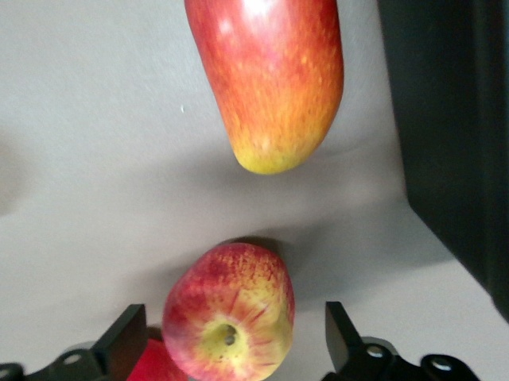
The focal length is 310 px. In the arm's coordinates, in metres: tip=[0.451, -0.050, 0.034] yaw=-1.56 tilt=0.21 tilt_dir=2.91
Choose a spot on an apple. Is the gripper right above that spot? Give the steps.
Apple: pixel (231, 317)
Going straight down, the gripper lands at: (237, 310)
Gap right in the picture ~ -0.001 m
Gap up in the picture ~ 0.009 m (measured in the arm's xy plane; from this camera angle, the point appears below the landing spot)
Picture right, in the arm's axes = (cos(yaw), sin(yaw)) = (cos(-1.56), sin(-1.56)) = (0.011, -1.000)
Picture up, in the arm's axes = (-sin(yaw), cos(yaw)) = (1.000, 0.011)
Move = gap right * picture right + gap up * picture up = -0.001 * (0.011, -1.000) + 0.009 * (1.000, 0.011) = (0.009, 0.001) m
Goal = tip + move = (0.451, -0.050) + (0.009, 0.001) = (0.460, -0.049) m
Distance to move = sqrt(0.009**2 + 0.001**2) = 0.009 m
Lined up (within 0.02 m)? 0.009 < 0.02, so yes
